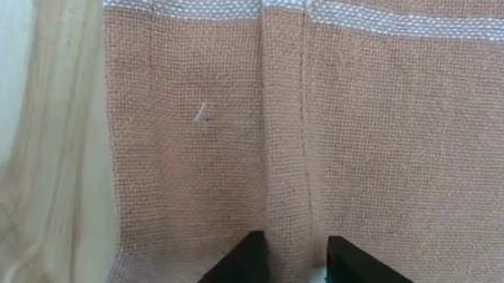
(1) How far off is the towel at x=298, y=222 from the fingertips in each gripper direction? (in cm) Tell me briefly.
Solution: Should be 0.0 cm right, 0.7 cm up and 0.3 cm forward.
